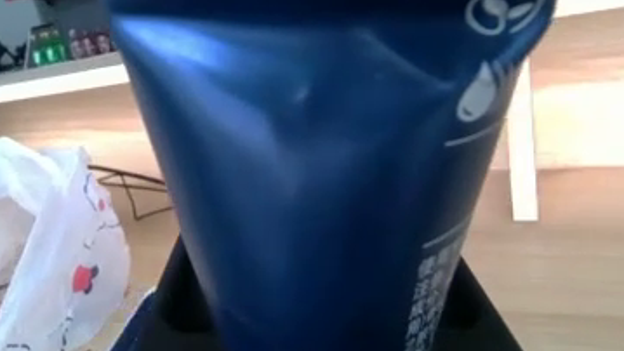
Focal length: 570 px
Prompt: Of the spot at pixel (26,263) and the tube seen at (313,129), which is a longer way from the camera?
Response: My answer is the spot at pixel (26,263).

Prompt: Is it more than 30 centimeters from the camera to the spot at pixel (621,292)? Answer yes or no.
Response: Yes.

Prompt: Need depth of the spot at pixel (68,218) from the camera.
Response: 44.4 centimeters.

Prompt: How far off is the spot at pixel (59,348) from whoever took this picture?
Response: I'd estimate 40.6 centimeters.

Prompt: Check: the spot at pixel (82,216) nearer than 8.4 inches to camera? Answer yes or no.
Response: No.

